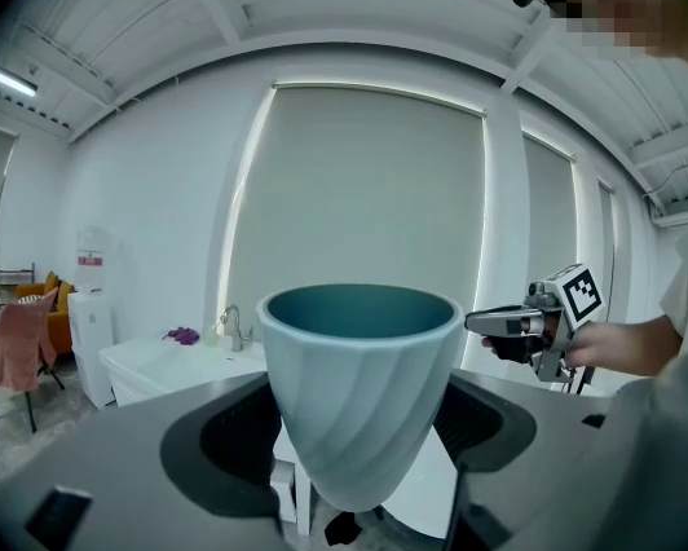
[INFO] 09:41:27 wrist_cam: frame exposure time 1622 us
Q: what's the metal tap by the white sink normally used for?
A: running water
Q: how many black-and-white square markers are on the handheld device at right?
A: one
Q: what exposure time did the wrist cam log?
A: The wrist cam logged an exposure time of 1622 us.
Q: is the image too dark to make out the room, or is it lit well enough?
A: It's lit well enough to make out the room clearly.
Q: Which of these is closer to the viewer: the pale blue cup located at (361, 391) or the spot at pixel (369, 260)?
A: pale blue cup located at (361, 391)
